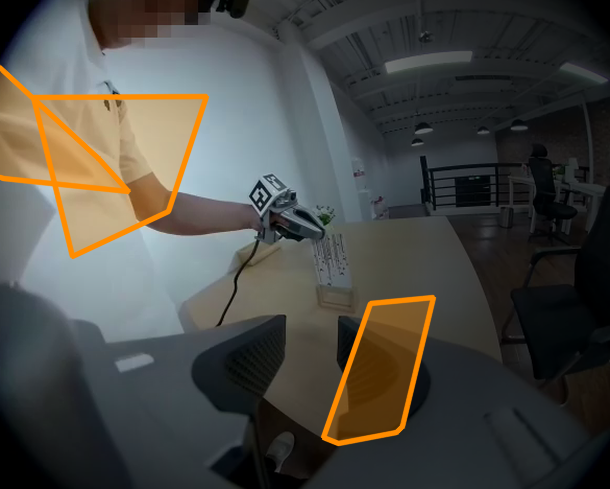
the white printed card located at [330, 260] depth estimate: 35 cm
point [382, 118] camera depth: 358 cm
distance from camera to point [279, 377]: 25 cm
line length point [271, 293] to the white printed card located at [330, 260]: 27 cm
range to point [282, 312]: 42 cm
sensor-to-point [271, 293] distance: 51 cm
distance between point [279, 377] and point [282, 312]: 18 cm
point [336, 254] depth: 34 cm
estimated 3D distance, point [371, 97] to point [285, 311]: 475 cm
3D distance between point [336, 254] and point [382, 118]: 542 cm
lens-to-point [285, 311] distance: 42 cm
